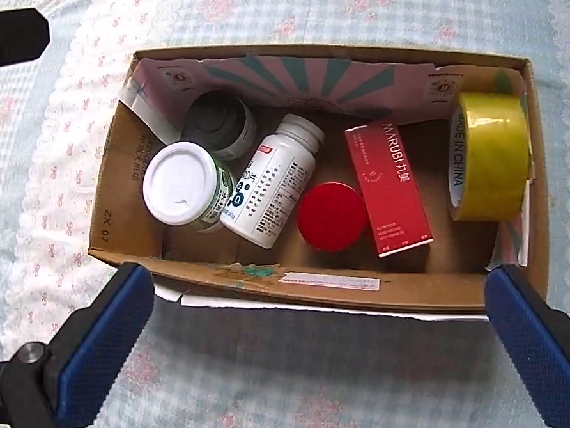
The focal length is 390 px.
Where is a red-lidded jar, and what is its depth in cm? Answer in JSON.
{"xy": [330, 215], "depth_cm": 29.1}
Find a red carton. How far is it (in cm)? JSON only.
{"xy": [390, 187], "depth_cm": 28.9}
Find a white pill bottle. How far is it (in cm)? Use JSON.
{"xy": [282, 180], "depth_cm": 30.2}
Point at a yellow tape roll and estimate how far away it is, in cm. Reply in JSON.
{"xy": [491, 165], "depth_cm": 23.3}
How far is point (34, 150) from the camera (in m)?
0.42
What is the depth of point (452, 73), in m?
0.27
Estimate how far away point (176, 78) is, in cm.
33.0
